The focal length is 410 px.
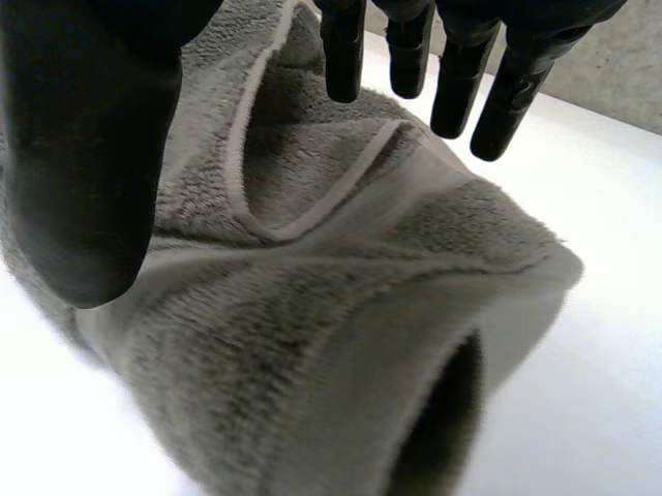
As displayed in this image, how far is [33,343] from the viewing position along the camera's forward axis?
219mm

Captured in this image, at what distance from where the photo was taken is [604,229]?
1.125ft

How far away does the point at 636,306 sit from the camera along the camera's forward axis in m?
0.278

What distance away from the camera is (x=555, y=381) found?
0.227 meters

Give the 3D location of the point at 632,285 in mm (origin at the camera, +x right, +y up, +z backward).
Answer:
(222, -30, -293)

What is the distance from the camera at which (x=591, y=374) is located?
23.2 cm

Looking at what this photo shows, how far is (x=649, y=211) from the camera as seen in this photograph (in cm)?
37.6

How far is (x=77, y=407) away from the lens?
7.89 inches

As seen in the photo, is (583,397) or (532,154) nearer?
(583,397)

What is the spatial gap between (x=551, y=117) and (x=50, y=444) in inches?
23.89

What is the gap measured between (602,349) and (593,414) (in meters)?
0.049

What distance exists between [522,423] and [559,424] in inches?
0.77

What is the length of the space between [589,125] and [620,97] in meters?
0.090

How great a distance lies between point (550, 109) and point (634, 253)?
1.020 feet

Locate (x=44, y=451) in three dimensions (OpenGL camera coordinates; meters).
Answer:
(-0.131, -0.096, -0.187)

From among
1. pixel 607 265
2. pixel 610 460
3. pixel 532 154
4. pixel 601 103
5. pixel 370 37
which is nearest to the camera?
pixel 610 460

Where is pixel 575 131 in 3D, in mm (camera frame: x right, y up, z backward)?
(310, 141, -505)

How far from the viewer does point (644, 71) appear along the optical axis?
1.768 feet

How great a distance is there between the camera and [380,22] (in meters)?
0.766

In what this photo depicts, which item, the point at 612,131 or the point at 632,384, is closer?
the point at 632,384

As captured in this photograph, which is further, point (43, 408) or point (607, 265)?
point (607, 265)

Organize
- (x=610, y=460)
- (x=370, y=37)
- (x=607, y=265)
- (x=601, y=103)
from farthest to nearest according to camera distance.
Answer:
(x=370, y=37) → (x=601, y=103) → (x=607, y=265) → (x=610, y=460)

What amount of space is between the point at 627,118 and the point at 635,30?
0.365 ft
